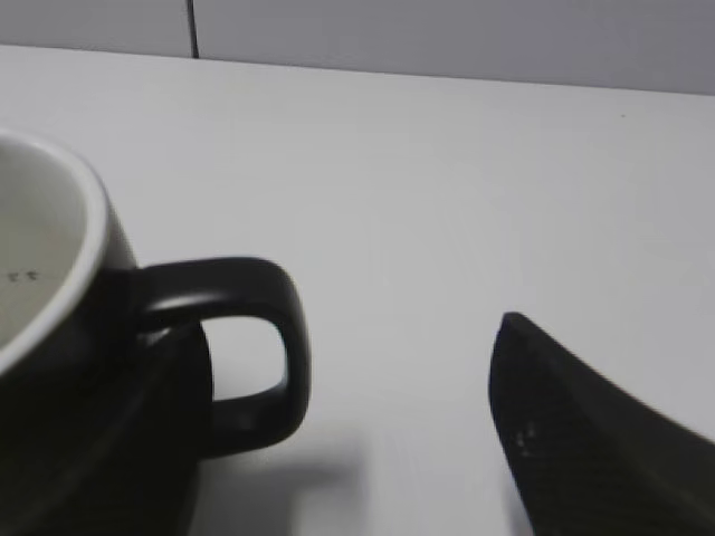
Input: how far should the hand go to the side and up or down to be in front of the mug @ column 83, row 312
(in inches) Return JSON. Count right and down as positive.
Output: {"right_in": -1.5, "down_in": -1.3}
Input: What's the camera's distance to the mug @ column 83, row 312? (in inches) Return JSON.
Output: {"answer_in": 3.1}
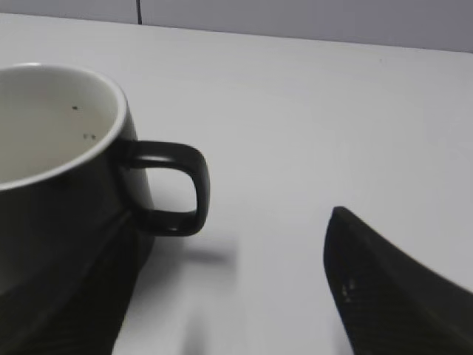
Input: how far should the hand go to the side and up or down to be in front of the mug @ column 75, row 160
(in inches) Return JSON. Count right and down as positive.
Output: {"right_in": -2.0, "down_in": -1.0}
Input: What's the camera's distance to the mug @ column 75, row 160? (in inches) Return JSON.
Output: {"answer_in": 4.7}
